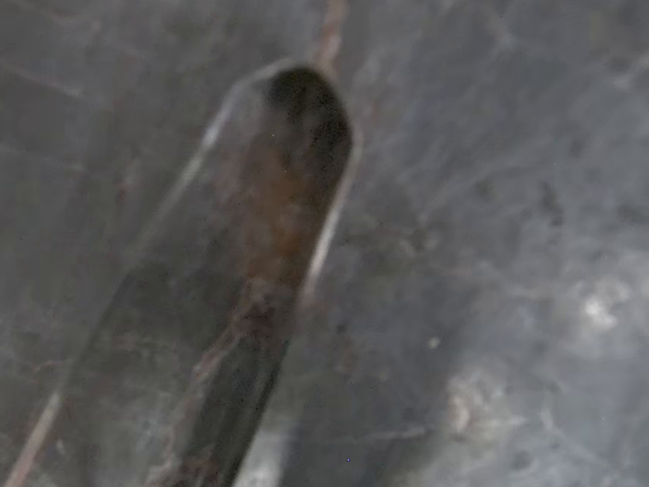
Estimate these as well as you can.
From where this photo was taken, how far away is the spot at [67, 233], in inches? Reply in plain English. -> Seen from the camera, the spot at [67, 233] lies at a depth of 2.7 in.
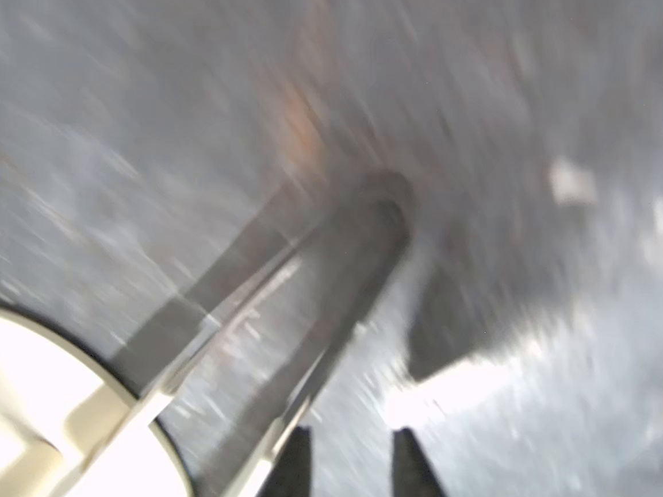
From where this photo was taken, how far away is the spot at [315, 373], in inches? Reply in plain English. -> Seen from the camera, the spot at [315, 373] lies at a depth of 4.6 in.
